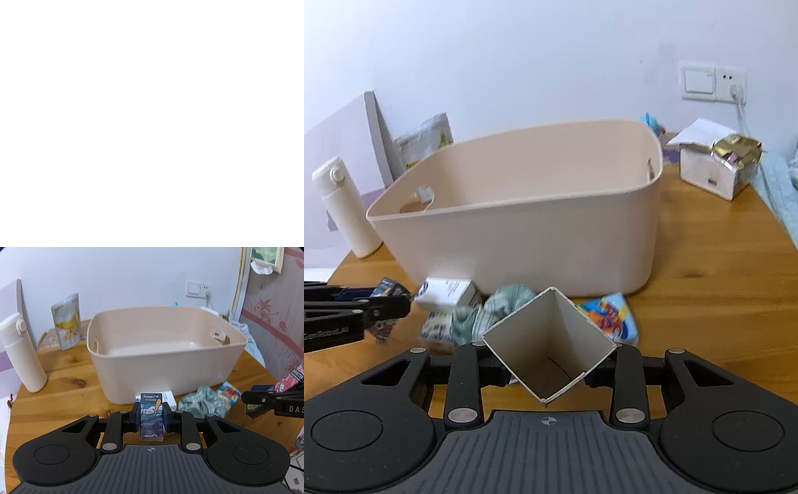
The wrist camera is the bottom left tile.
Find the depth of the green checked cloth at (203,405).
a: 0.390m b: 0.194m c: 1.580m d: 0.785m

b: 0.194m

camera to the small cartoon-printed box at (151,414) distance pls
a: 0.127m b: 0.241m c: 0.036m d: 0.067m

a: 0.127m

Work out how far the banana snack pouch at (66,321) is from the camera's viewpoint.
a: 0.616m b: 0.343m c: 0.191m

b: 0.343m

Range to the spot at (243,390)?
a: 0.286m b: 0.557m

a: 0.286m

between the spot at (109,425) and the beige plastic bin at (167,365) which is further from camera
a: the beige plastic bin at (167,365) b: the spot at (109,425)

a: the beige plastic bin at (167,365)

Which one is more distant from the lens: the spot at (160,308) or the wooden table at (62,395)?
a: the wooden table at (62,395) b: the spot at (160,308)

b: the spot at (160,308)

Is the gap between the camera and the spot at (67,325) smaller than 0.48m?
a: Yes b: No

a: Yes

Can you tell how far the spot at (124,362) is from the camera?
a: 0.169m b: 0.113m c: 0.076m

a: 0.169m

